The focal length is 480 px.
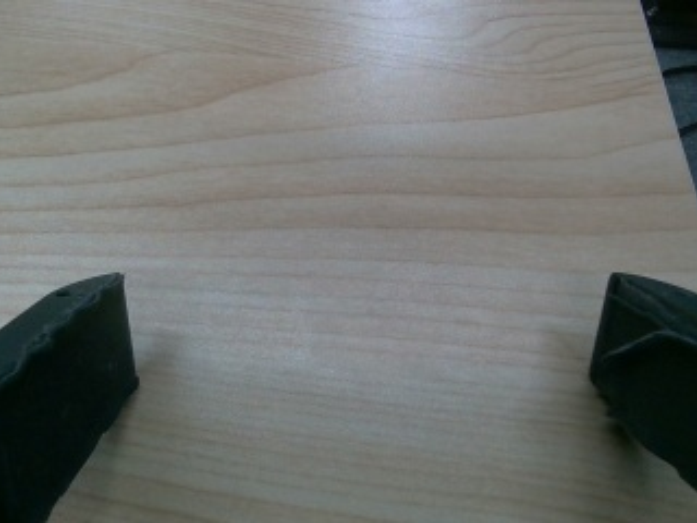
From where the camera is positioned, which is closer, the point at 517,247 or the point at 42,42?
the point at 517,247

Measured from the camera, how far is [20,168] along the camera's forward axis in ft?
0.377

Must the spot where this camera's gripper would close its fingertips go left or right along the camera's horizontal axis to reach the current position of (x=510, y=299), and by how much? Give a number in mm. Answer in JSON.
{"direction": "right", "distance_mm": 33}

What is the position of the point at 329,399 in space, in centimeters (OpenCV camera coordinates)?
(-0.4, 2.7, 9.4)

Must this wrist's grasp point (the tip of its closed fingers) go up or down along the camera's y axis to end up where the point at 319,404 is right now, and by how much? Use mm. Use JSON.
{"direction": "down", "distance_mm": 22}

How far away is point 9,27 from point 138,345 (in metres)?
0.115

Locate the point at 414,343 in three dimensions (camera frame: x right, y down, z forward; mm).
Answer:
(14, 17, 100)

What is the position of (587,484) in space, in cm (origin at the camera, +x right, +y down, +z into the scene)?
(4.4, 4.1, 9.0)

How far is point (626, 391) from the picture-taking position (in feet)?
0.258

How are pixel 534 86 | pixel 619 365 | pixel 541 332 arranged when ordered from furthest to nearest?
pixel 534 86, pixel 541 332, pixel 619 365

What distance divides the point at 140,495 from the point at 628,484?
0.090 meters

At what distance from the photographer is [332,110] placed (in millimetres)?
128

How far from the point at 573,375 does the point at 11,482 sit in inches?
3.83

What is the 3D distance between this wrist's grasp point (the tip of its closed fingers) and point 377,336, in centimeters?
1.6

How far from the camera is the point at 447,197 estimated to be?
0.117 metres

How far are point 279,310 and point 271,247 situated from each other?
1.6cm

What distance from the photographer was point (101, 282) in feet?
0.248

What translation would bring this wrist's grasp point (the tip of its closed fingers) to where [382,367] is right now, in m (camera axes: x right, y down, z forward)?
(0.004, 0.015, -0.015)

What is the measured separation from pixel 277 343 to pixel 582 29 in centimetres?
13.2

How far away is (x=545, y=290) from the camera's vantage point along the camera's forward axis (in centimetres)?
10.7

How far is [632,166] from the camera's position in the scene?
4.88 inches

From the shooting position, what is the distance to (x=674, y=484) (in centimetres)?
9.1

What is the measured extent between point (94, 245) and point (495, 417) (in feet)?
0.311

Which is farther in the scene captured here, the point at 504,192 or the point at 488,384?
the point at 504,192

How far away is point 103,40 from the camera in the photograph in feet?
0.450

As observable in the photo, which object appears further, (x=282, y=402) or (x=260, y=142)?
(x=260, y=142)

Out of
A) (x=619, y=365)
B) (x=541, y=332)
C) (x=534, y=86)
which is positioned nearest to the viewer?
(x=619, y=365)
